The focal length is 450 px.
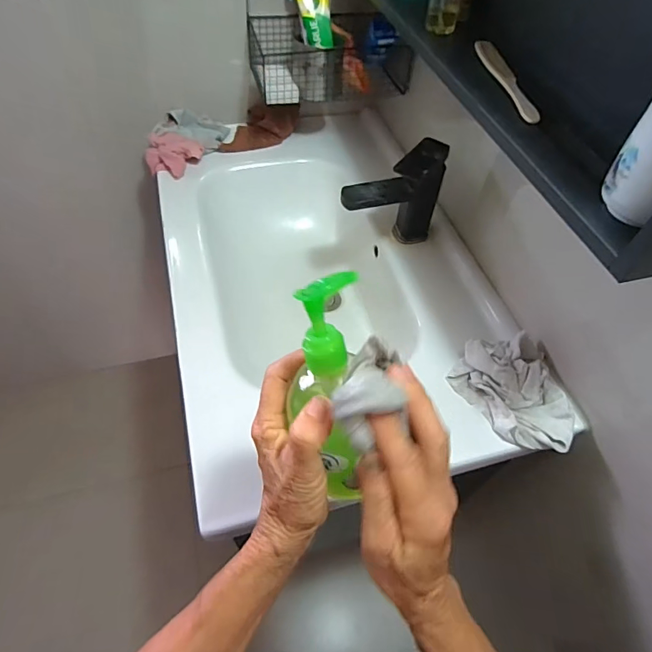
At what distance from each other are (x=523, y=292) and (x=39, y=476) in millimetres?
1544

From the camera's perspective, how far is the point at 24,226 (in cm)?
126.1

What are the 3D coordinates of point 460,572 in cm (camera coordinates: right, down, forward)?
(26.1, 47.8, 86.6)

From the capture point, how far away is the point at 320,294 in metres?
0.263

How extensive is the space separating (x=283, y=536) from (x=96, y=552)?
1.441m

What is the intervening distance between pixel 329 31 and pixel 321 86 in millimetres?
102

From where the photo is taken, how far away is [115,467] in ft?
4.892

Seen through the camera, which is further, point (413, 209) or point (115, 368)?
point (115, 368)

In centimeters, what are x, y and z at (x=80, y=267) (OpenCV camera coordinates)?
(-76.1, -18.0, 138.8)

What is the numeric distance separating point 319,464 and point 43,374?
152.0cm

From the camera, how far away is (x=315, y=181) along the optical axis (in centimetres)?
86.3

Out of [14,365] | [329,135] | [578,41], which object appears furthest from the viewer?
[14,365]

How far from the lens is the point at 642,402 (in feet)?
1.641

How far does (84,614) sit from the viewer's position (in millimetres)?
1346

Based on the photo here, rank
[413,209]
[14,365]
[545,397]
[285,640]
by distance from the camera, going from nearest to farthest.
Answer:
[545,397] < [413,209] < [285,640] < [14,365]

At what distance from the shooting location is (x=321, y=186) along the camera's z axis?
2.852 feet

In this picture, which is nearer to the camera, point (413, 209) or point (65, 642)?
point (413, 209)

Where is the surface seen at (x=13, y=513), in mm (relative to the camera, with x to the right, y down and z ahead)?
(-974, 583, 1392)

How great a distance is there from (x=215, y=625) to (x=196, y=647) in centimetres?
1.6

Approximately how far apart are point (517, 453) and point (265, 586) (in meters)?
0.383

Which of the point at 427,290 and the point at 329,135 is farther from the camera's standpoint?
the point at 329,135

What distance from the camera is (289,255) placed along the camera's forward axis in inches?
34.26

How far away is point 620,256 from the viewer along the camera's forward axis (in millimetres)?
335
